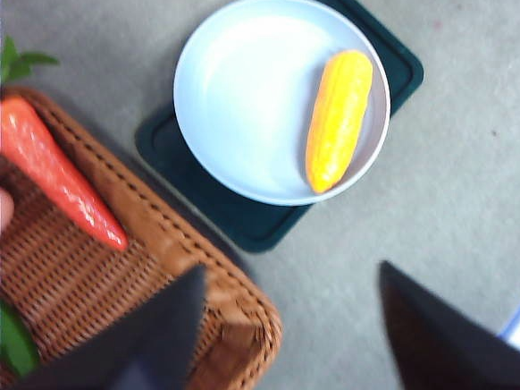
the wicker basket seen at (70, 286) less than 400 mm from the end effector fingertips Yes.
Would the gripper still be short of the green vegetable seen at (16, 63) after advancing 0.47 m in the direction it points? No.
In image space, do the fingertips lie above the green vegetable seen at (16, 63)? No.
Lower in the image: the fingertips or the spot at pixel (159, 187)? The fingertips.
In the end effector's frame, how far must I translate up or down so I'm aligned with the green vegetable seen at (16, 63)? Up: 44 mm.
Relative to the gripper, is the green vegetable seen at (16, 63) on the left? Yes.
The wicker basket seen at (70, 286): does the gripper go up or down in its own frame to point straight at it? Down.
